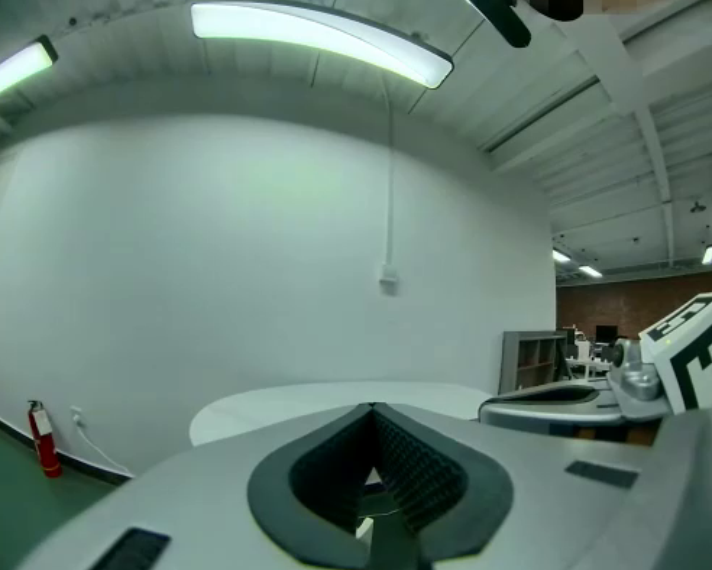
Tell me the distance from the viewpoint to the point at column 265, row 251.
Answer:
Around 40.2in
Report the depth value at the point at column 378, row 320.
Answer:
Around 44.9in
Please compare the point at column 472, row 295 and the point at column 518, row 174 and say which is nearer to the camera.
Answer:
The point at column 472, row 295
Is the point at column 198, row 122 less than 80in out from the lens? Reply YES or NO.
Answer:
YES
How far is the point at column 295, row 310 from me, looking through this camera?
Answer:
Around 40.5in
So how far away from us is the point at column 255, row 146 in this picture?
Answer:
Around 41.9in
